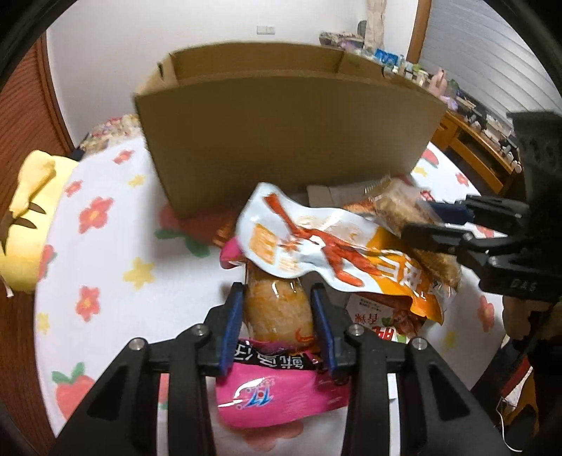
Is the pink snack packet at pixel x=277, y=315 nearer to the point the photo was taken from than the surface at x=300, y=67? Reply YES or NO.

YES

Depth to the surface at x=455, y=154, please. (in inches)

I'd estimate 36.9 in.

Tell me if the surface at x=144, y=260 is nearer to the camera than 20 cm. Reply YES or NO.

YES

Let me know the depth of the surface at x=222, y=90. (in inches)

Depth: 4.0 in.

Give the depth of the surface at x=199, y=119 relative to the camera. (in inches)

4.4 in, roughly.

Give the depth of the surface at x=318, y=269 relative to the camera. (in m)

0.121 m, roughly.

